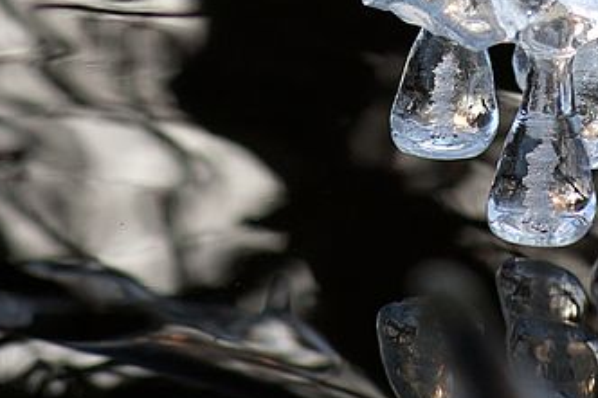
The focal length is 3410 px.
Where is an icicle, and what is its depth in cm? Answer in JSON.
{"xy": [543, 166], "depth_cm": 56.8}
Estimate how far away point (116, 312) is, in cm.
56.3
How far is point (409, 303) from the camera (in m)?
0.568
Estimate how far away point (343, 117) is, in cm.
61.1
